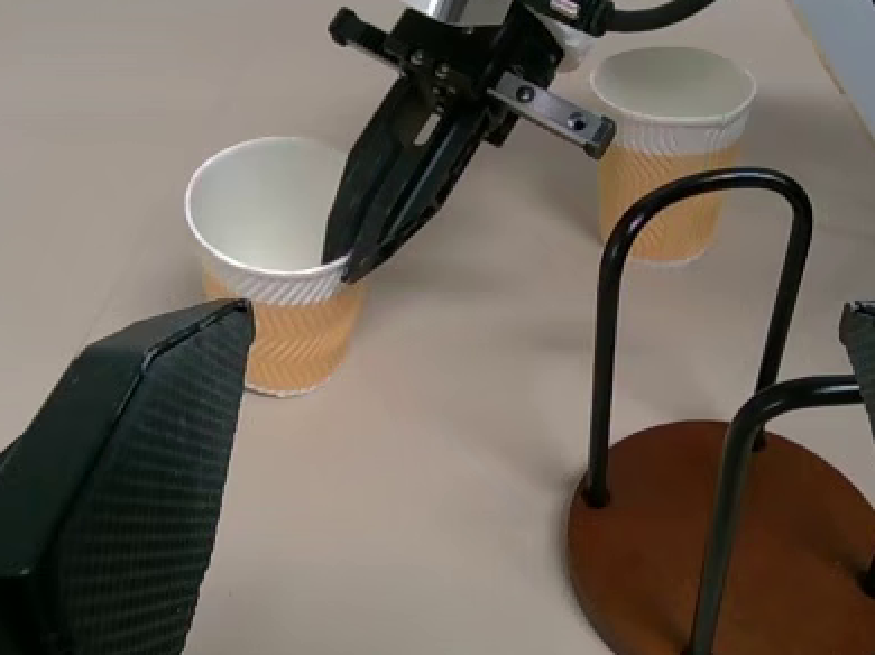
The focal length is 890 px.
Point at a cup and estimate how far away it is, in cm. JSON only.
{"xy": [272, 306], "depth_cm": 33.0}
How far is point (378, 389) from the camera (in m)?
0.36
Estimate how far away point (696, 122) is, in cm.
39.4
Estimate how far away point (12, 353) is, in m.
0.39
